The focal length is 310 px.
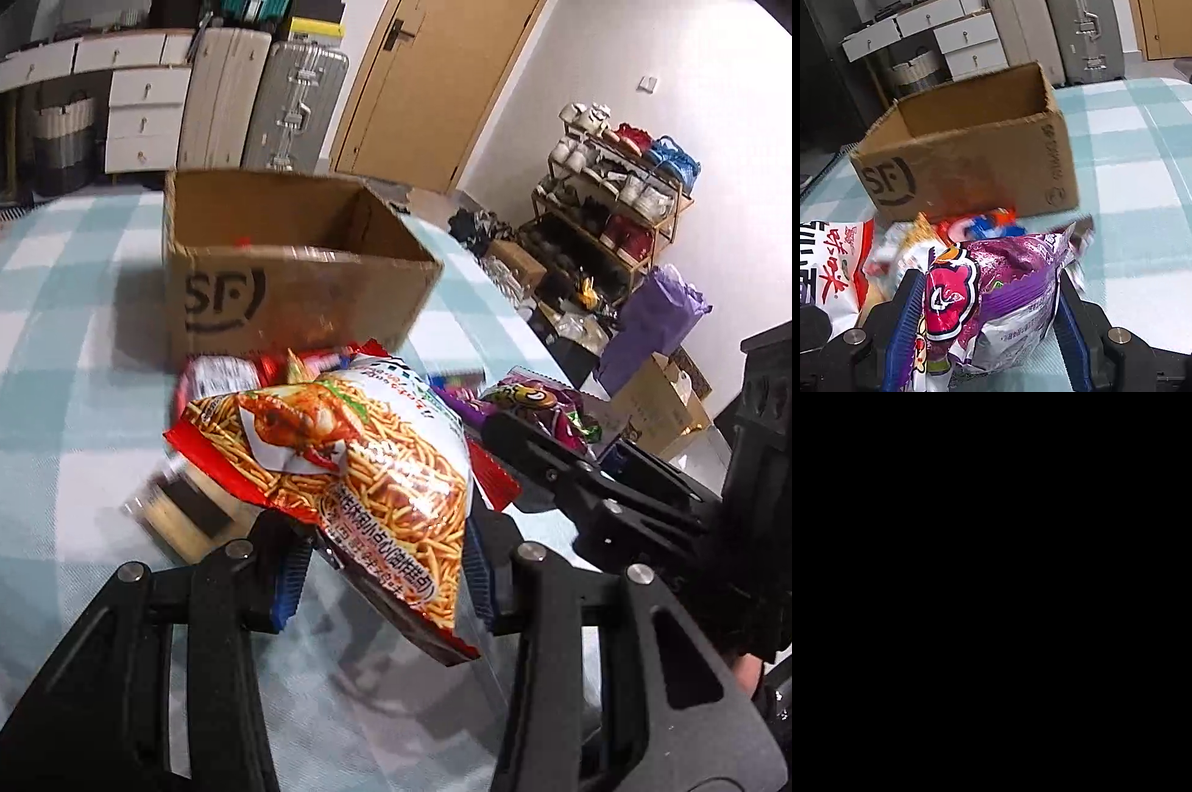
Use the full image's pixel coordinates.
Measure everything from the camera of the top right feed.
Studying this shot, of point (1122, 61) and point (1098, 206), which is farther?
point (1122, 61)

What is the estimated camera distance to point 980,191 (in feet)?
1.00

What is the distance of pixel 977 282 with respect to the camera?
10.7 centimetres

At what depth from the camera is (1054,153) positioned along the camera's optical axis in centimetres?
26.9

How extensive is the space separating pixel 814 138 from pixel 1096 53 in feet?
8.15

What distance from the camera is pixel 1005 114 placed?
1.392 feet

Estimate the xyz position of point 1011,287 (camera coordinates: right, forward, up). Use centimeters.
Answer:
(0.5, 10.3, -3.1)

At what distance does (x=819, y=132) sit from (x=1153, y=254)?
9.419 feet

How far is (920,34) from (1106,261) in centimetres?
227.4

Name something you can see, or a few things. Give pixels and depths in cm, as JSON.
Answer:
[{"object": "purple snack bag", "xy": [996, 307], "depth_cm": 10.0}]

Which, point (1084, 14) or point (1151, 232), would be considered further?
point (1084, 14)

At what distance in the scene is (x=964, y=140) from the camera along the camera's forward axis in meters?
0.27

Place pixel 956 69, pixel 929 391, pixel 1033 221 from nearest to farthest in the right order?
pixel 929 391
pixel 1033 221
pixel 956 69

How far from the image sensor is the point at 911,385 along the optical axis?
90 mm

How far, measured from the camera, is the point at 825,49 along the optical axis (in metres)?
1.89

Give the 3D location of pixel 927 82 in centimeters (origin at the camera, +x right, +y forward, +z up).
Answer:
(-48.9, 210.6, 83.0)

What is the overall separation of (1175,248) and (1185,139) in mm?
190

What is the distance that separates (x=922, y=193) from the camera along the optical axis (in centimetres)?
31.3
